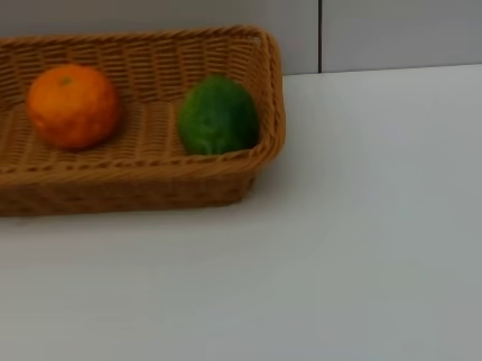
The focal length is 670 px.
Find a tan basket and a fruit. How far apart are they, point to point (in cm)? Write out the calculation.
Tan basket: pixel (96, 181), depth ≈ 47.6 cm
Fruit: pixel (72, 102), depth ≈ 54.6 cm
Offset in the image plane ≈ 8.0 cm
Depth offset = 54.6 - 47.6 = 7.0 cm
Total distance = √(offset in the image plane² + depth offset²) = √(8.0² + 7.0²) = 10.6 cm
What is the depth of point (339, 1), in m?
0.62
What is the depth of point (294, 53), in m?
0.66
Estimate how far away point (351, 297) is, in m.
0.47
